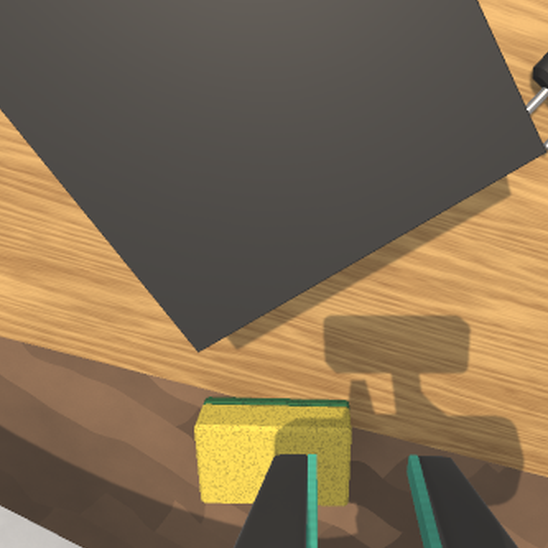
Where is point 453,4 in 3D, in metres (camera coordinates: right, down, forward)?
(0.061, -0.091, 0.153)

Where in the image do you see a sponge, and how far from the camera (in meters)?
[265,433], 0.259 meters

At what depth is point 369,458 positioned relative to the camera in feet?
0.968

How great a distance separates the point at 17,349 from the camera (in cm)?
29.0

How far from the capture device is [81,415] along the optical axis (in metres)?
0.303

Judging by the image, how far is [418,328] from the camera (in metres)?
0.257

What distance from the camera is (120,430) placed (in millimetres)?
305

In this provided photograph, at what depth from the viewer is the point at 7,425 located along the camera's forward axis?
0.311m

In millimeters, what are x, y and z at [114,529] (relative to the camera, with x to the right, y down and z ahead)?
(-108, 175, 337)

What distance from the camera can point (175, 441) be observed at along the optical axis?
0.998ft

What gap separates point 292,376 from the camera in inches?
10.87

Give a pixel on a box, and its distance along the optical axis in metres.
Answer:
(222,38), 0.165 metres
